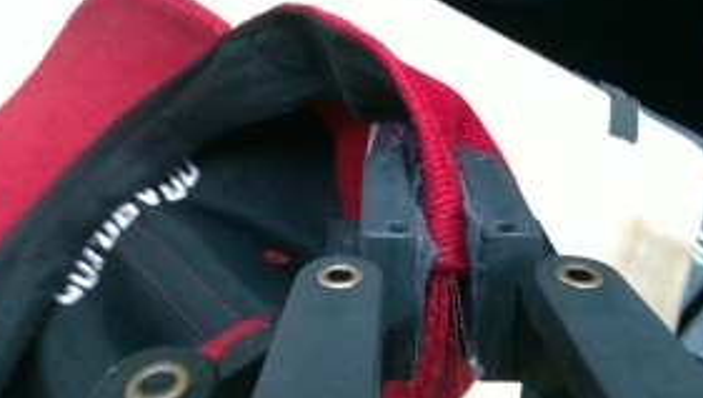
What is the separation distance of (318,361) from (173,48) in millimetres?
207

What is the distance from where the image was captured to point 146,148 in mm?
221

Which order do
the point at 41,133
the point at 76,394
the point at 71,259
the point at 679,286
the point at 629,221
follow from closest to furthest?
the point at 76,394
the point at 71,259
the point at 41,133
the point at 679,286
the point at 629,221

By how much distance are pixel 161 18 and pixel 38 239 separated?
0.103m

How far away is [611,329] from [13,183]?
236 millimetres

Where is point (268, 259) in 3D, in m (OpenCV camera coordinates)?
(-0.031, 0.023, 0.210)

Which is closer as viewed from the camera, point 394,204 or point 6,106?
point 394,204

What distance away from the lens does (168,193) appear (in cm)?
21.8

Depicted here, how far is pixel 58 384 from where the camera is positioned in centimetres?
18.6

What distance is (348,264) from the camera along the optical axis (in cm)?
7.4

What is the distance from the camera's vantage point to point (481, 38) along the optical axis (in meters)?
0.391

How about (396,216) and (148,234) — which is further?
(148,234)

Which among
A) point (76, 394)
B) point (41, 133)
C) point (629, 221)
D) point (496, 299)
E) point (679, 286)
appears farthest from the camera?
point (629, 221)

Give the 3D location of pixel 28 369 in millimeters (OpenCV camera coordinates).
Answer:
(-108, 57, 190)

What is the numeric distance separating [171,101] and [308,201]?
0.222ft

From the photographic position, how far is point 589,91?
377mm

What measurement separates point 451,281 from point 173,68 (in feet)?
0.607

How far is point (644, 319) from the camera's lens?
63 millimetres

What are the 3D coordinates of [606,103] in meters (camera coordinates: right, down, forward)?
(0.180, -0.067, 0.371)

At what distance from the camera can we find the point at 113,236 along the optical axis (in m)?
0.210

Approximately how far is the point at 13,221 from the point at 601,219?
29.0 cm

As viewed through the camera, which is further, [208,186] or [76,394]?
[208,186]

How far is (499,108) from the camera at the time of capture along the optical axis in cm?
34.9
